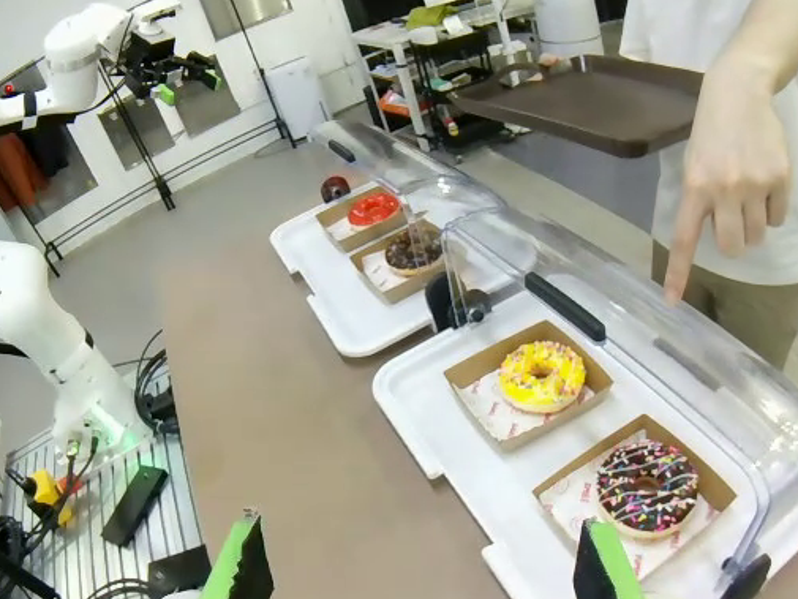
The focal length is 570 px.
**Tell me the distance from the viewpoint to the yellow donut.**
618 mm

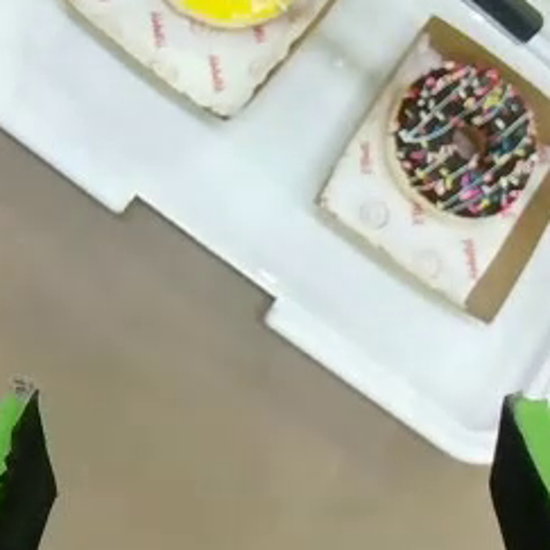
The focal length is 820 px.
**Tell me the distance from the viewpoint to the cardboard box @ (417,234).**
490 mm

